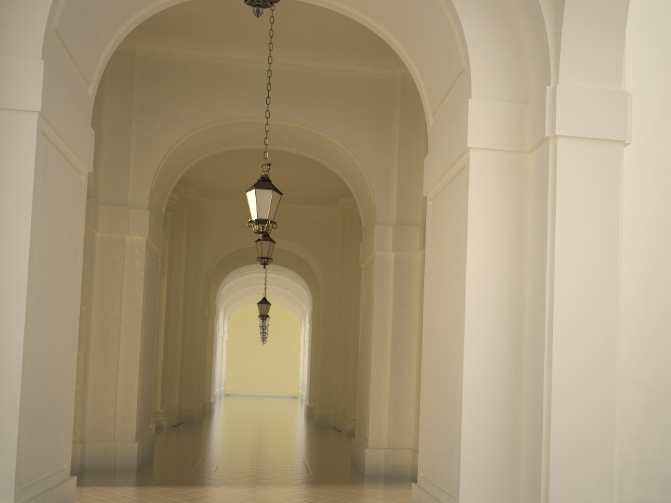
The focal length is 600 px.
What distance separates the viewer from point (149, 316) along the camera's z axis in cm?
986

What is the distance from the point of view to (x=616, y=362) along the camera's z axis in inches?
191

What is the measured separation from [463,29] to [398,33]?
1.29 meters

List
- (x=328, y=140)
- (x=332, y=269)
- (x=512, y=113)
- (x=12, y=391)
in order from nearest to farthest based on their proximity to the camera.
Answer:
(x=12, y=391)
(x=512, y=113)
(x=328, y=140)
(x=332, y=269)

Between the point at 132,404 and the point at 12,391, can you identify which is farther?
the point at 132,404

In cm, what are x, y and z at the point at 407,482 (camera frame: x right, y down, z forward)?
(108, 342, 858)

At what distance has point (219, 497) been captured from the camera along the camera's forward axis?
22.9ft

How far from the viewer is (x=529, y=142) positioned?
5.47 metres

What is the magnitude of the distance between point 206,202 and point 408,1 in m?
12.7

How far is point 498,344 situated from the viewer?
5166mm

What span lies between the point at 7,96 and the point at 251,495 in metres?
5.03

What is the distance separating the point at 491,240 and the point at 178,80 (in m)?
6.56

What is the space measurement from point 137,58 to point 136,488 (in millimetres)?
6588

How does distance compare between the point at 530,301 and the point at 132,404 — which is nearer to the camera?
the point at 530,301

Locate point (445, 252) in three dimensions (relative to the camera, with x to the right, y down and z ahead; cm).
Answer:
(106, 2, 595)

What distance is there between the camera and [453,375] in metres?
5.34

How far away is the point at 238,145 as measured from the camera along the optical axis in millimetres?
11200

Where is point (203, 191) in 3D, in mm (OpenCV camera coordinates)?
(-3721, -1644, 17518)

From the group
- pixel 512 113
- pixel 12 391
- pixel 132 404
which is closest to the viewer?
pixel 12 391

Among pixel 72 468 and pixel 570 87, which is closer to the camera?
pixel 570 87

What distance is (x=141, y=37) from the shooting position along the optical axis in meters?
9.84

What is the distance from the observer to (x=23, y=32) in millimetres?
5215

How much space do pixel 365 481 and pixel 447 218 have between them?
4.52m
